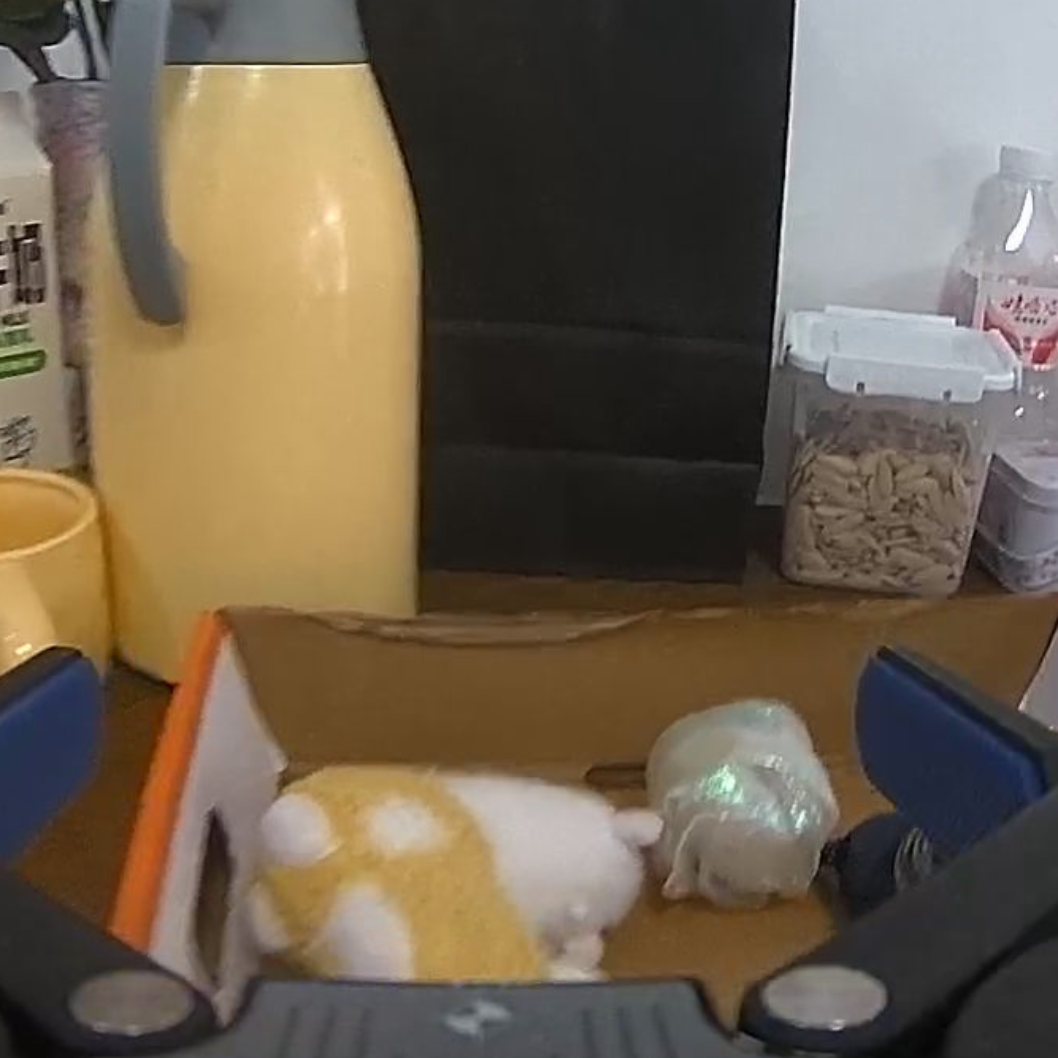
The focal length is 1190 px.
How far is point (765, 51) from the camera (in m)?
0.523
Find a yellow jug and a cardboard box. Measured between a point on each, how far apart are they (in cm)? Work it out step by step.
Yellow jug: pixel (256, 232), depth ≈ 42.1 cm
Cardboard box: pixel (565, 697), depth ≈ 40.6 cm
Difference in the image plane ≈ 19.9 cm
Depth difference = 42.1 - 40.6 = 1.5 cm
Straight-line distance = sqrt(difference in the image plane^2 + depth difference^2) = sqrt(19.9^2 + 1.5^2) = 20.0 cm
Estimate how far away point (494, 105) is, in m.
0.553
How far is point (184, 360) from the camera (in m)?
0.428
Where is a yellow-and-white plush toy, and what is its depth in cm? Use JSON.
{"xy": [389, 870], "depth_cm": 26.8}
